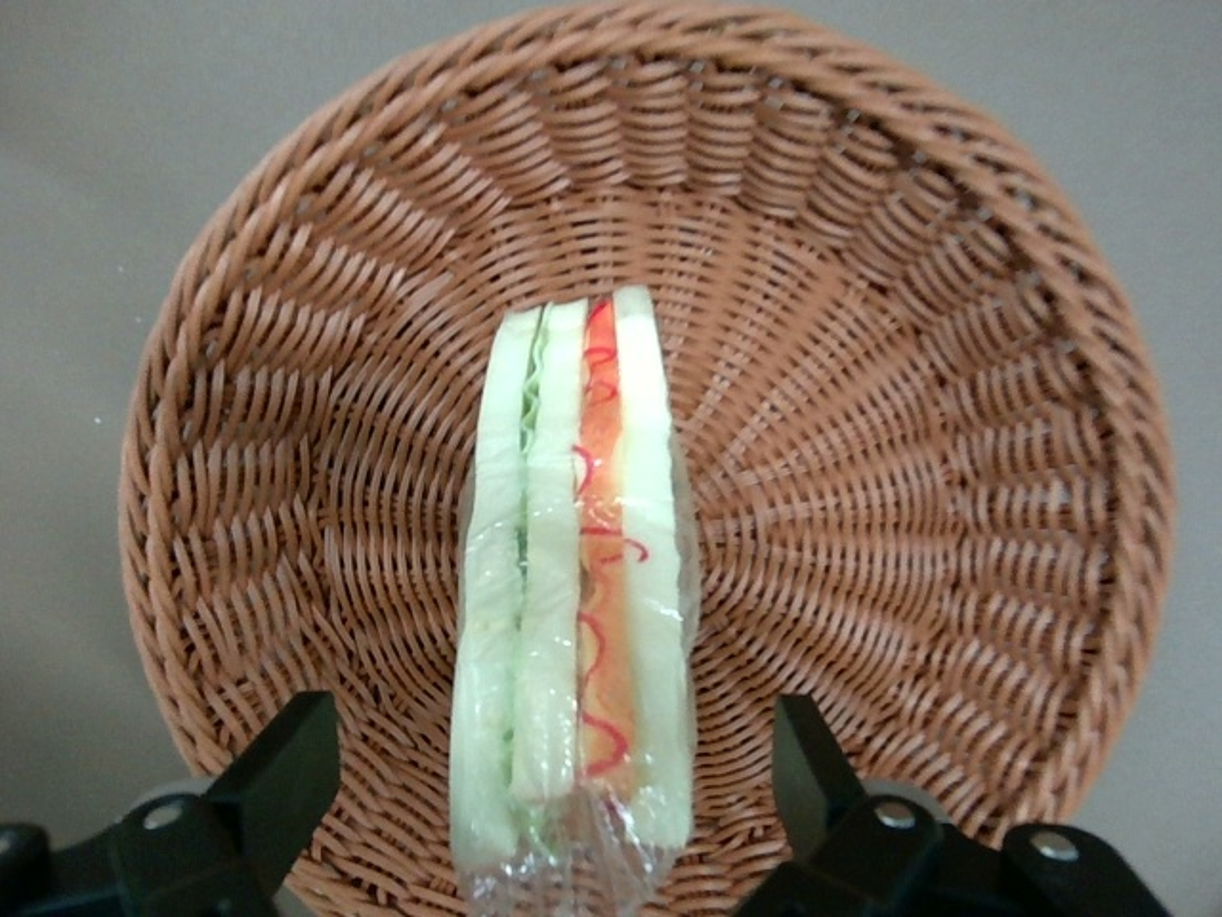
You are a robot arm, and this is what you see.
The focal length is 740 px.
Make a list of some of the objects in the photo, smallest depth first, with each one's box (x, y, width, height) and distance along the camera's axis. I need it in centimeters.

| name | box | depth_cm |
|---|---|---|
| wrapped sandwich | [451, 287, 248, 626] | 14.6 |
| brown wicker basket | [120, 4, 1052, 909] | 24.1 |

